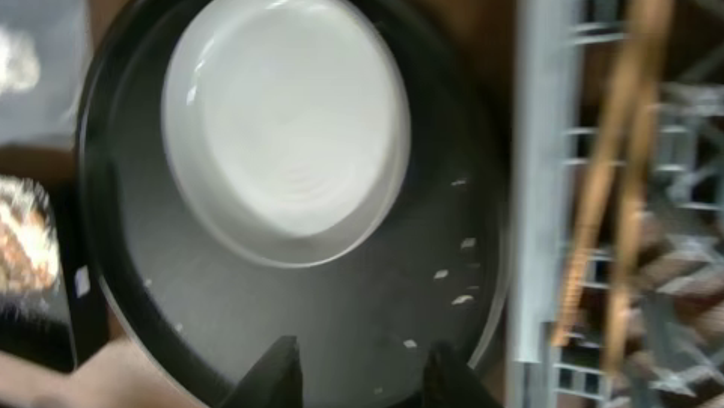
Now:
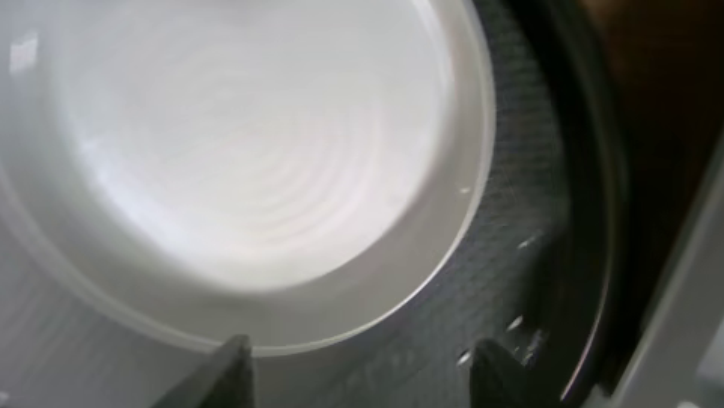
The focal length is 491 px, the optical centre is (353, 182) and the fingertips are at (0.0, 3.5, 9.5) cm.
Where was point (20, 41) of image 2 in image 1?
[189, 90]
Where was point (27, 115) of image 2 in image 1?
[192, 130]
